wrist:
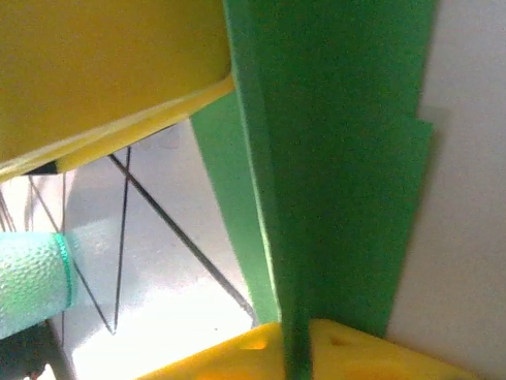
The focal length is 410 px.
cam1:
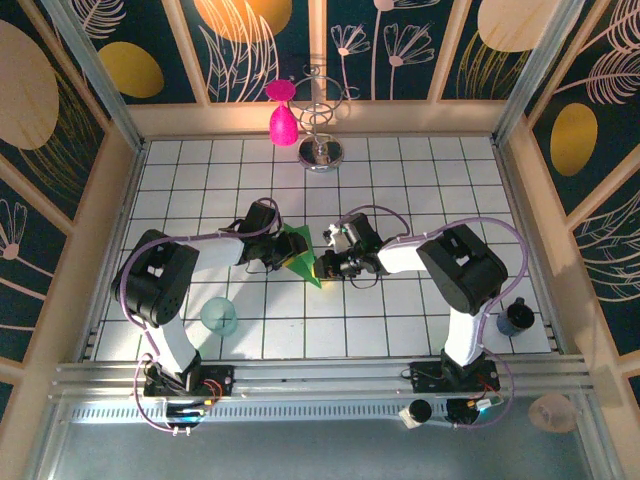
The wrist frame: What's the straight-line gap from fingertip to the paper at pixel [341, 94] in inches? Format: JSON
{"answer_in": 2.2}
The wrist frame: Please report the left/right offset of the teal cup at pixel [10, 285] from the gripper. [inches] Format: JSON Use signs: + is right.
{"right_in": -6.7}
